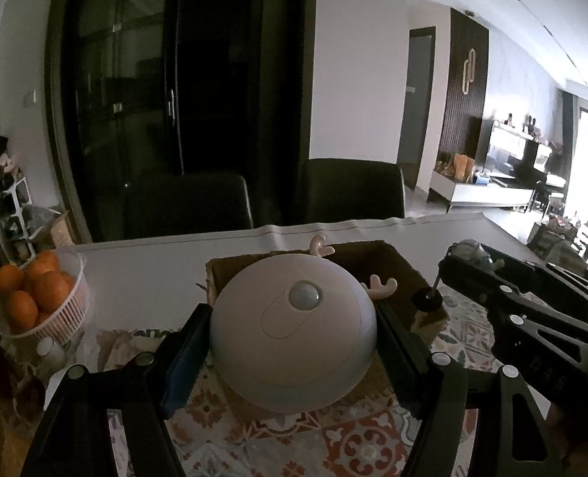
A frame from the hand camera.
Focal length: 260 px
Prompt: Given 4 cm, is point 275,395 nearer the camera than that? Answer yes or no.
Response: no

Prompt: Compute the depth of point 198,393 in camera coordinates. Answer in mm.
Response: 285

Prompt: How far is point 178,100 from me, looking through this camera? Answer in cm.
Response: 118.5

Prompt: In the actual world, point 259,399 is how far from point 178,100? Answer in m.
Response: 1.502

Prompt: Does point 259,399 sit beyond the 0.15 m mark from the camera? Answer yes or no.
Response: no

